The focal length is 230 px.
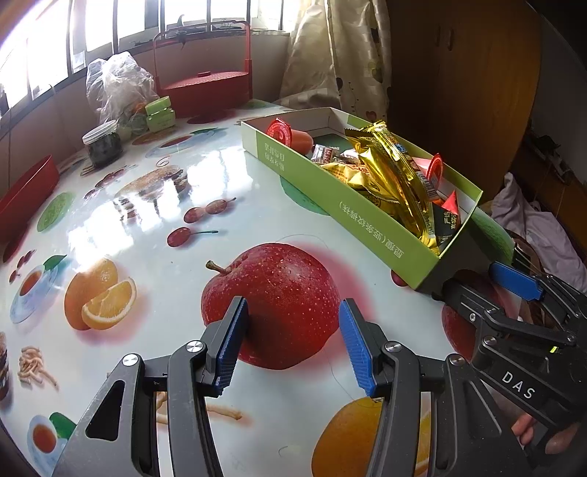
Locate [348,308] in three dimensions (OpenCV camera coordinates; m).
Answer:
(0.028, 0.030, 0.107)

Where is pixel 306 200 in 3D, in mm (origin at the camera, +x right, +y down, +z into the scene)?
(13, -41, 193)

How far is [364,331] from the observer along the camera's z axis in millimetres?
86

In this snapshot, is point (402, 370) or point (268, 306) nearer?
point (402, 370)

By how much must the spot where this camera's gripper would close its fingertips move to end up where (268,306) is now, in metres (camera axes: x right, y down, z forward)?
(-0.013, 0.000, -0.002)

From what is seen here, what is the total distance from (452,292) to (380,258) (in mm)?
59

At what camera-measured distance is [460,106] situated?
53.5 centimetres

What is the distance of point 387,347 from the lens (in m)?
0.074

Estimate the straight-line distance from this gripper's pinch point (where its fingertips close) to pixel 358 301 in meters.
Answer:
0.042

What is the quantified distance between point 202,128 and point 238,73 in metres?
0.210

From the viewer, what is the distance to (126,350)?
0.328 feet

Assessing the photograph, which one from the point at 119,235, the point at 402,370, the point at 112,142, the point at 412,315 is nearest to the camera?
the point at 402,370

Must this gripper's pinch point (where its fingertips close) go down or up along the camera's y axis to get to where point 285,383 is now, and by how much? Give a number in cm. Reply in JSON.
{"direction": "down", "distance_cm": 3.5}

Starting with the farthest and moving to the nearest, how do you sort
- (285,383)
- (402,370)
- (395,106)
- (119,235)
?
(395,106), (119,235), (285,383), (402,370)

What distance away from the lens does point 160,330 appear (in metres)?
0.113

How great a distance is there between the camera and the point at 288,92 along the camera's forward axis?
642 mm

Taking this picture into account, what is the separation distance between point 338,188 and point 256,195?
3.02 inches

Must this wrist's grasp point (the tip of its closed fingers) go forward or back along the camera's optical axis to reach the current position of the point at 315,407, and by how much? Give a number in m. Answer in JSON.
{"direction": "back", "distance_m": 0.038}

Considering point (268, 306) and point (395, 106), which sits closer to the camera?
point (268, 306)

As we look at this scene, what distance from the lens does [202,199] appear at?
192 mm

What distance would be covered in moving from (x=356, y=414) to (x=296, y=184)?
0.597 ft

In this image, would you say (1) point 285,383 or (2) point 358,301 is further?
(2) point 358,301

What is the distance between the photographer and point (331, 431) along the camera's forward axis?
83 mm

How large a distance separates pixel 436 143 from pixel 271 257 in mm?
908

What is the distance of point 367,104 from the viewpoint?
1.891ft

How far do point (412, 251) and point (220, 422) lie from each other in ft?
0.476

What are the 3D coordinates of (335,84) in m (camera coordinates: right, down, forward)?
(0.137, -0.510, 0.565)
